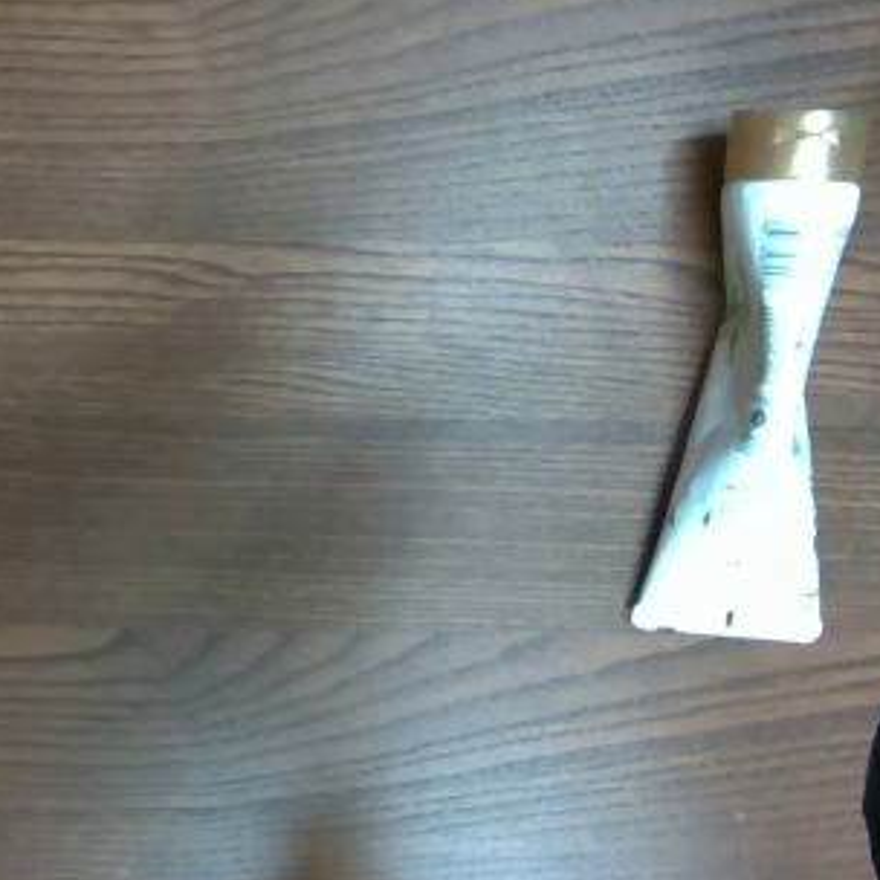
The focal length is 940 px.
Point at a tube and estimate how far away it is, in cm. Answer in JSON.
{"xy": [733, 577], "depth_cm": 37.4}
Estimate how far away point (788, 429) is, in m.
0.357
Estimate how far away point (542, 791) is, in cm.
40.7
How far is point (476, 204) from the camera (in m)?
0.387
